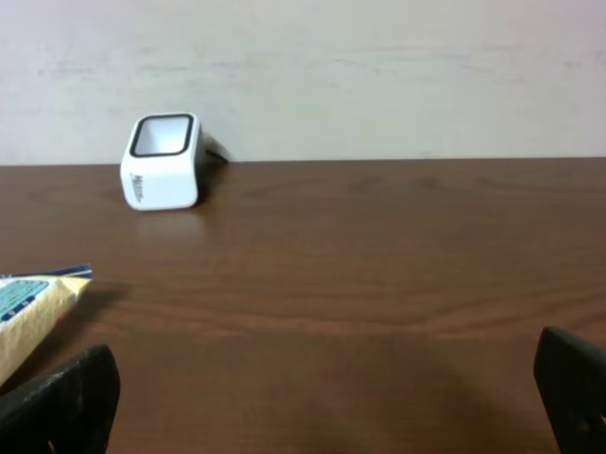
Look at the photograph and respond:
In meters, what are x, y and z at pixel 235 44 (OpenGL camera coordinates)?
(-0.087, 0.236, -0.529)

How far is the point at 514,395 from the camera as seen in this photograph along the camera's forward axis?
26.1 centimetres

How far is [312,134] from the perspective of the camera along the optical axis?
0.580 m

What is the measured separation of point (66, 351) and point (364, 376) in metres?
0.231

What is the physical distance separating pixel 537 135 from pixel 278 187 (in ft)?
1.176

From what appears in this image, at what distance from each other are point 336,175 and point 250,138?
5.52 inches

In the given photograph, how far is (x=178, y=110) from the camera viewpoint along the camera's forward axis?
0.585 meters

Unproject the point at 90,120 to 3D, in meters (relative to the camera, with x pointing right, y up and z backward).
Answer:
(-0.312, 0.157, -0.609)

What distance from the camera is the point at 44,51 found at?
1.848ft

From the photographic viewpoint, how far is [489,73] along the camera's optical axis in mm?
509

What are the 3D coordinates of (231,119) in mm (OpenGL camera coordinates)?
(-100, 153, -583)

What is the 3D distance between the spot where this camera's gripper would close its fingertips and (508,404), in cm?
22.1

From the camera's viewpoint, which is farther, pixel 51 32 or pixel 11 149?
pixel 11 149

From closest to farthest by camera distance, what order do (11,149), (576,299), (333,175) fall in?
(576,299)
(333,175)
(11,149)

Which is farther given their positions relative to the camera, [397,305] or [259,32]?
[259,32]

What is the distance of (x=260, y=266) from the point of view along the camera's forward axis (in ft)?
1.304

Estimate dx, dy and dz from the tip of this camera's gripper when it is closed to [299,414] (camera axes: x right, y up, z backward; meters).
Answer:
(-0.005, -0.086, -0.168)

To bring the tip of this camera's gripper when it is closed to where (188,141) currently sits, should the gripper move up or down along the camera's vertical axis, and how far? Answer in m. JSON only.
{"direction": "up", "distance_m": 0.137}

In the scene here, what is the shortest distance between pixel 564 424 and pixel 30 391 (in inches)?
4.00

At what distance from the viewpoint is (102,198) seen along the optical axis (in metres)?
0.546

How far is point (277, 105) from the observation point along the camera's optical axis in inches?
22.25

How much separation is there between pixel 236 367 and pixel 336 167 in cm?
35.2

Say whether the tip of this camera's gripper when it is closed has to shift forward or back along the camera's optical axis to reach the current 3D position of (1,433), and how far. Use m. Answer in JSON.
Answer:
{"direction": "back", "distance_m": 0.033}

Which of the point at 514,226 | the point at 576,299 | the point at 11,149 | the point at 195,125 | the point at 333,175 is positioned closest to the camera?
the point at 576,299

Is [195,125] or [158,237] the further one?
[195,125]

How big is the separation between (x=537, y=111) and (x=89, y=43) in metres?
0.602

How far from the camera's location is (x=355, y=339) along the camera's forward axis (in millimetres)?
311
